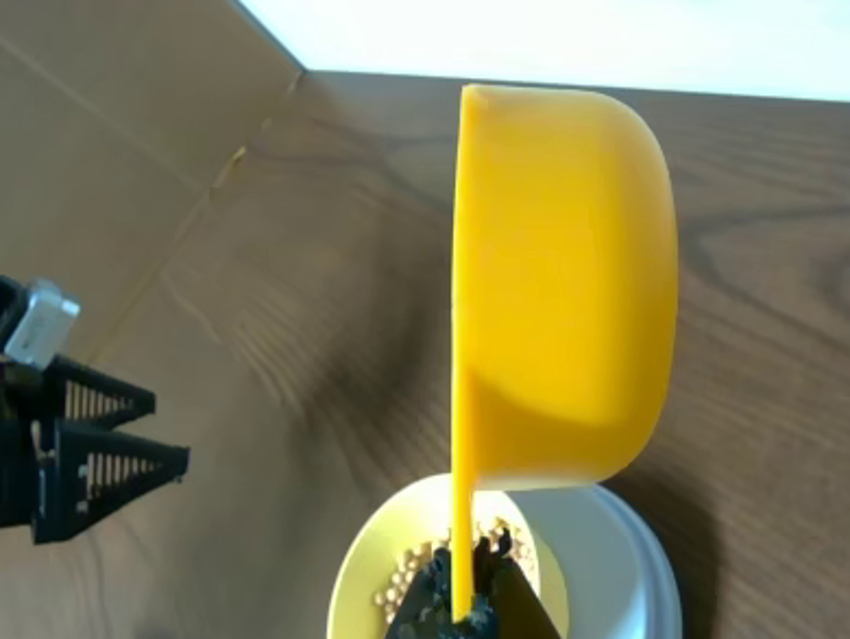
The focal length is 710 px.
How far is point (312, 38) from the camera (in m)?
0.88
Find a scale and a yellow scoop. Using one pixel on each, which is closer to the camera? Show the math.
Scale: pixel (620, 581), depth ≈ 31.1 cm
Yellow scoop: pixel (563, 203), depth ≈ 9.2 cm
Depths: 9.2 < 31.1
Answer: yellow scoop
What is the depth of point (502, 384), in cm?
8.8
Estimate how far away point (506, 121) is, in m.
0.10
